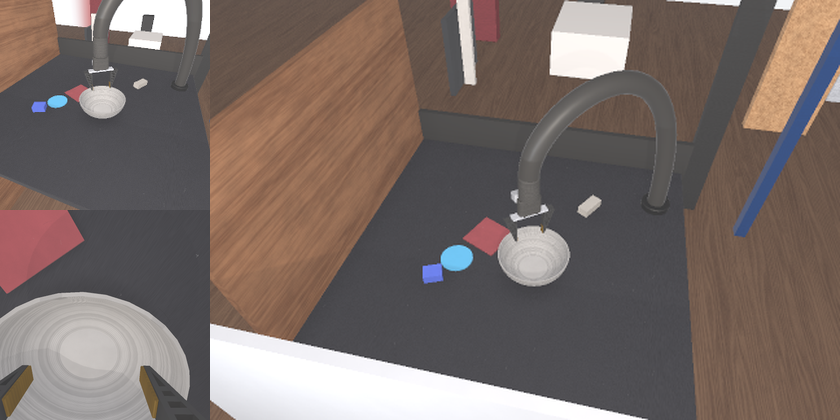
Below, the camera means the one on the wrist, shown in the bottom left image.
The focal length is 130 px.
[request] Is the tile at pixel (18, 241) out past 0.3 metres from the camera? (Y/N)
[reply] N
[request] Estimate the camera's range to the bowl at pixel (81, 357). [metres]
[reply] 0.185 metres
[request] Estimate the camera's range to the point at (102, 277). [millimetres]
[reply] 156 millimetres
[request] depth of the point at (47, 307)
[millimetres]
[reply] 127 millimetres
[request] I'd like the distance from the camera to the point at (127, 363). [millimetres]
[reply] 186 millimetres
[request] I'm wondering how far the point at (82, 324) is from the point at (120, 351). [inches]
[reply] 2.5 inches
